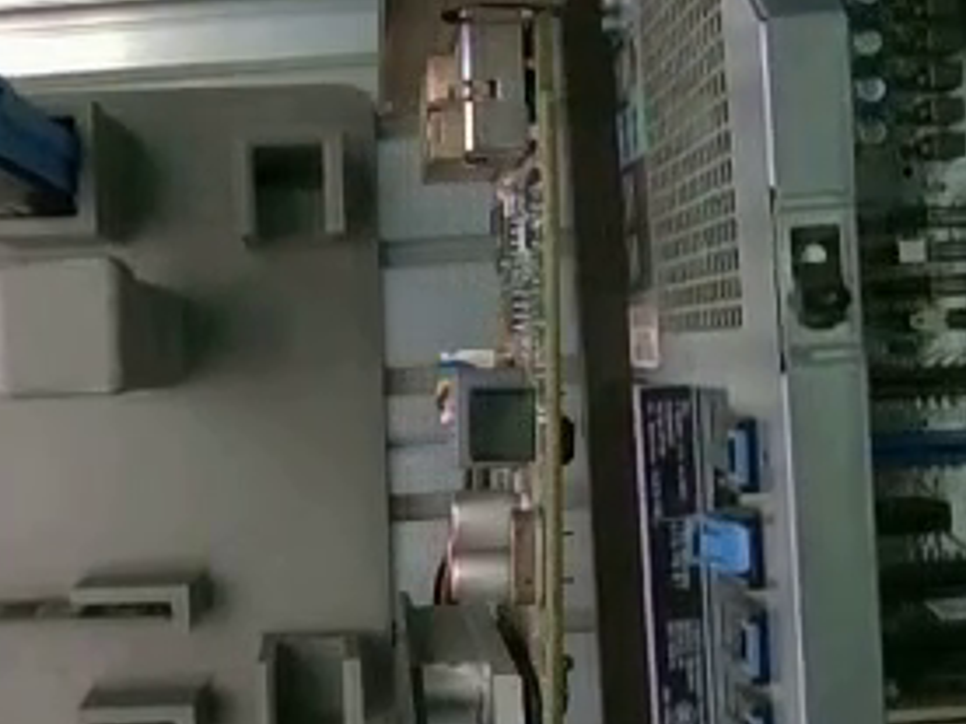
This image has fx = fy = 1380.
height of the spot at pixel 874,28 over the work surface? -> around 1.8 centimetres
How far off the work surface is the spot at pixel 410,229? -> around 0.0 centimetres
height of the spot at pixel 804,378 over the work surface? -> around 16.7 centimetres
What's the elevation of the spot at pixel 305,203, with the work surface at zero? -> around 2.4 centimetres
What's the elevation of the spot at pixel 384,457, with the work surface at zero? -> around 0.0 centimetres
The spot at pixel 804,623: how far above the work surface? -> around 16.8 centimetres
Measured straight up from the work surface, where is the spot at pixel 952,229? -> around 1.8 centimetres
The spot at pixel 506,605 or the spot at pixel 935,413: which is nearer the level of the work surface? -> the spot at pixel 935,413
